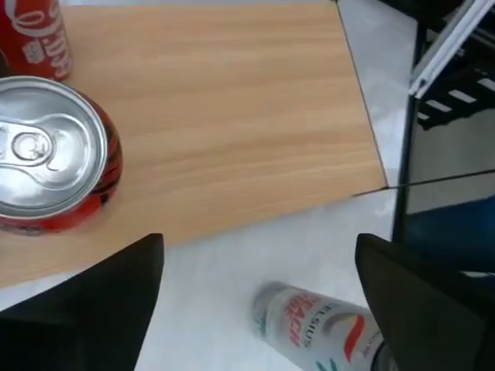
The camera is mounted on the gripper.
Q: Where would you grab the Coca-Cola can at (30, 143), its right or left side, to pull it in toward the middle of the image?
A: right
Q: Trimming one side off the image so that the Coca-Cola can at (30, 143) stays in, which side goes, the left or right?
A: right
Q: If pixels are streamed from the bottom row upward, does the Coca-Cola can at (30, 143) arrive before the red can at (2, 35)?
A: yes
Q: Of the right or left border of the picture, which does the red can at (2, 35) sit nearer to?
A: left
